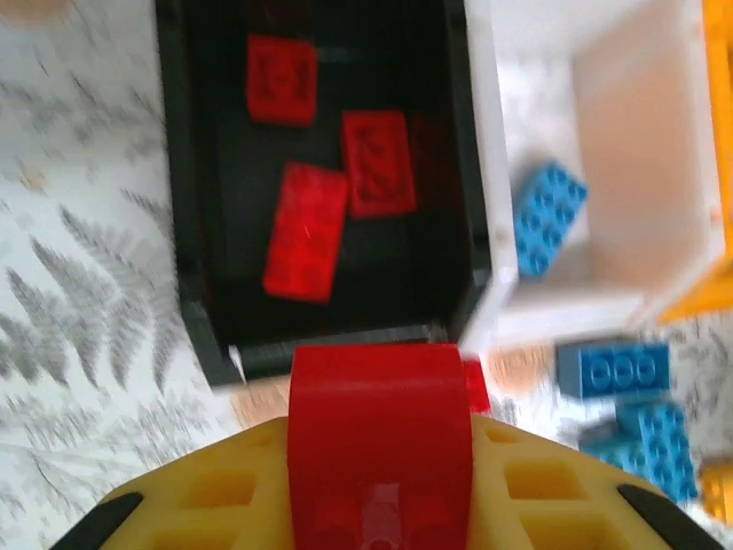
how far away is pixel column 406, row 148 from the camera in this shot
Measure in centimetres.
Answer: 23.2
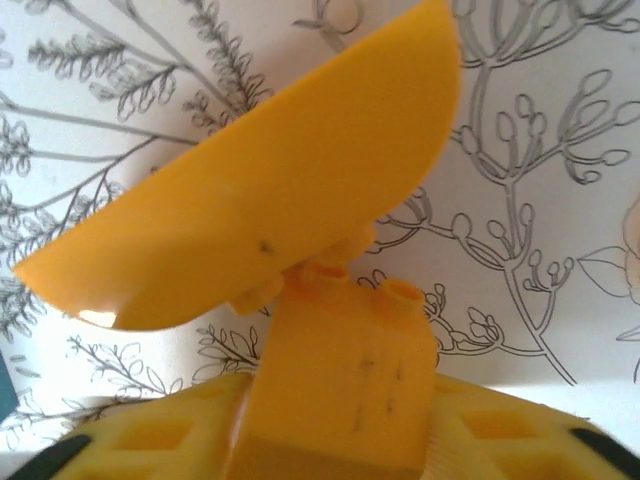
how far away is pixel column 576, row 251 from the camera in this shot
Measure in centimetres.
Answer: 8.5
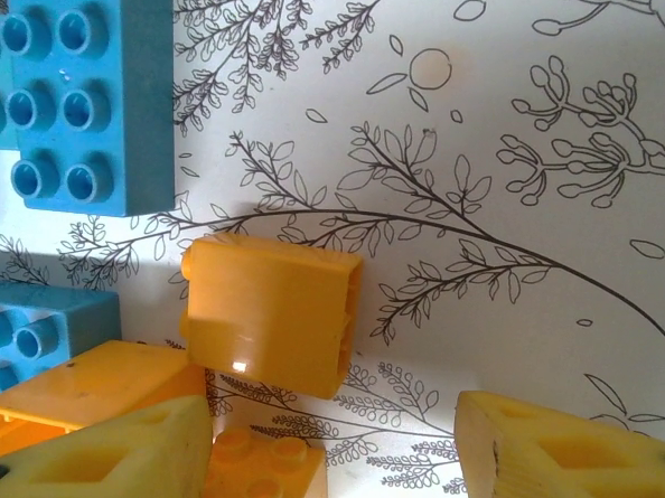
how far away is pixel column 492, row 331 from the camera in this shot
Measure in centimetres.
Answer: 10.1
